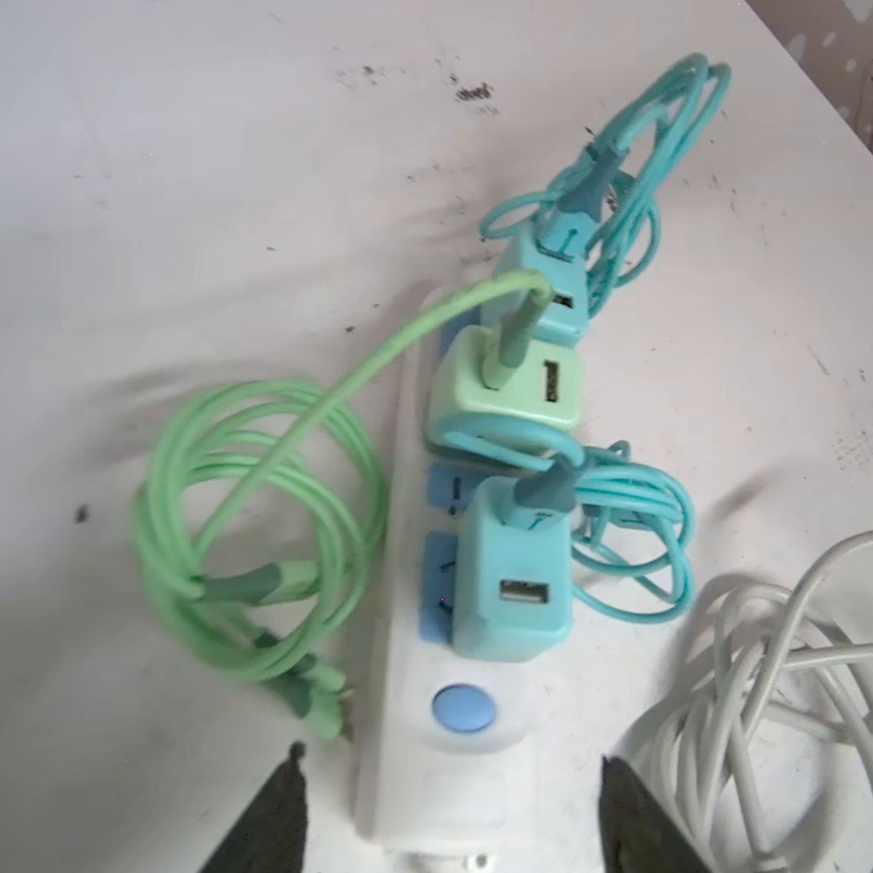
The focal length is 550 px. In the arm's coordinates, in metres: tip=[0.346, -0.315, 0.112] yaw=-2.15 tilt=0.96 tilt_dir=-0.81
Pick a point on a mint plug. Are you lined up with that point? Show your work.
Mint plug: pixel (503, 390)
Spot straight below the gripper: (376, 773)
Offset right in the image ≈ 0.024 m
Offset up in the image ≈ 0.092 m
Image right, in the arm's axes = (cos(yaw), sin(yaw)) = (cos(-2.15), sin(-2.15)) = (-0.547, -0.837)
Image up, in the arm's axes = (-sin(yaw), cos(yaw)) = (0.837, -0.547)
Move = offset right * image right + offset up * image up = 0.024 * (-0.547, -0.837) + 0.092 * (0.837, -0.547) = (0.064, -0.070) m
Goal = tip + move = (0.346, -0.315) + (0.064, -0.070) = (0.410, -0.385) m
Length of the move = sqrt(0.064^2 + (-0.070)^2) = 0.095 m
Lined up (within 0.02 m)? 0.095 >= 0.02, so no
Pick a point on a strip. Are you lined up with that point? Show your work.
Strip: pixel (397, 662)
Spot straight below the gripper: (376, 773)
Offset right in the image ≈ 0.004 m
Offset up in the image ≈ 0.027 m
Image right, in the arm's axes = (cos(yaw), sin(yaw)) = (cos(-2.15), sin(-2.15)) = (-0.547, -0.837)
Image up, in the arm's axes = (-sin(yaw), cos(yaw)) = (0.837, -0.547)
Move = offset right * image right + offset up * image up = 0.004 * (-0.547, -0.837) + 0.027 * (0.837, -0.547) = (0.020, -0.018) m
Goal = tip + move = (0.346, -0.315) + (0.020, -0.018) = (0.366, -0.333) m
Length of the move = sqrt(0.020^2 + (-0.018)^2) = 0.027 m
Lined up (within 0.02 m)? 0.027 >= 0.02, so no
